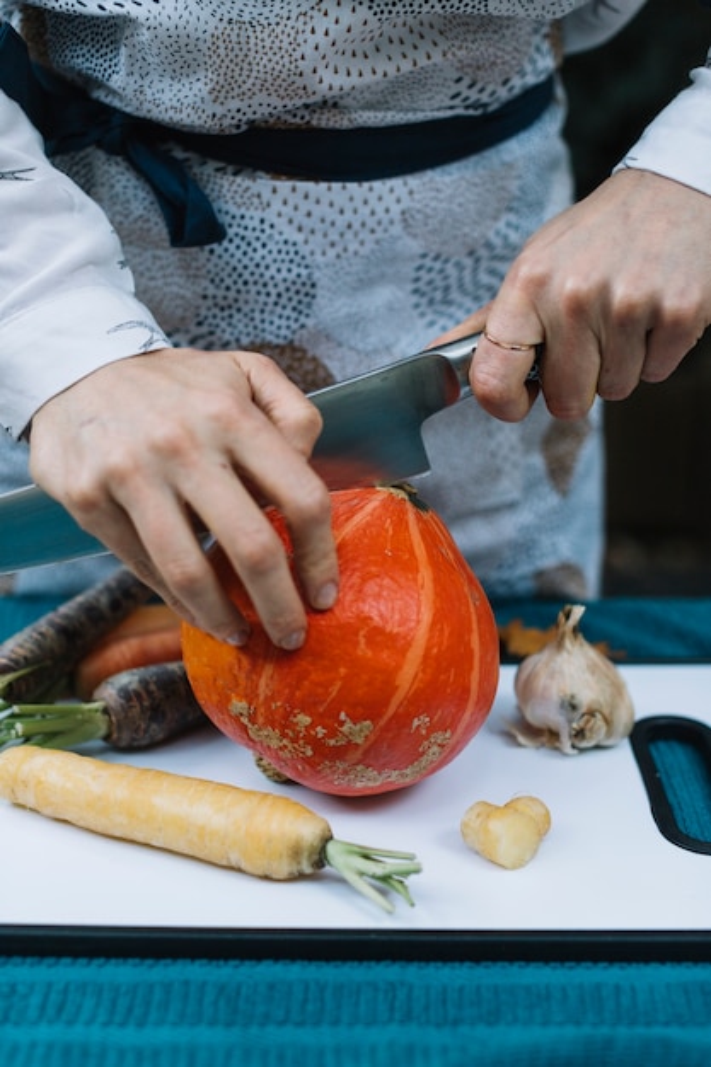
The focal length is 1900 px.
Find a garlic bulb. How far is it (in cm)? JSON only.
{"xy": [572, 692], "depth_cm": 99.1}
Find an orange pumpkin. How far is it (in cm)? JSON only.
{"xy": [360, 658], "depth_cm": 89.4}
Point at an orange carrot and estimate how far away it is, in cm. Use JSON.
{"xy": [125, 657], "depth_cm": 106.1}
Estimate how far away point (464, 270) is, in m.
1.141
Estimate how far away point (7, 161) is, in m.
0.967
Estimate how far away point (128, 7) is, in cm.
97.6
